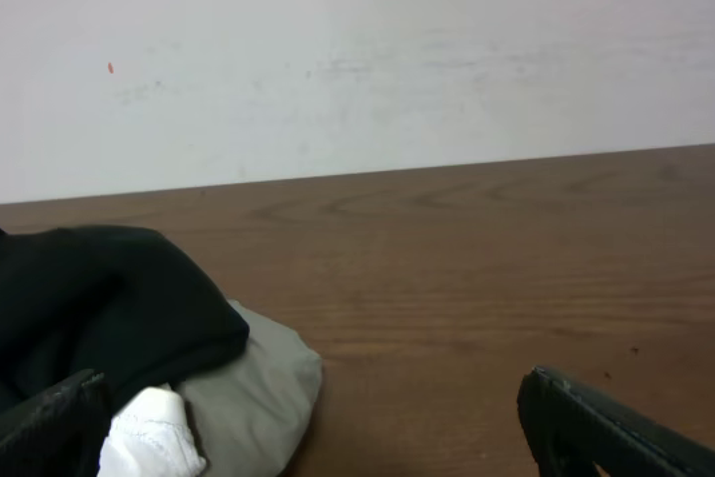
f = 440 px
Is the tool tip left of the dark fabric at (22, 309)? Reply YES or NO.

NO

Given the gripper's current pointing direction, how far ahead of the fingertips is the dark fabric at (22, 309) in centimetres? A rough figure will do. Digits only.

8

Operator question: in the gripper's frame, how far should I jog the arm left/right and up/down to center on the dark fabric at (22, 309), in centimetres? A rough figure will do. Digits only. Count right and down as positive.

[-12, 3]

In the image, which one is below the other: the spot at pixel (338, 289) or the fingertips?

the fingertips

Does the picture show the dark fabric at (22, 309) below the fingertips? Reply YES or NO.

NO

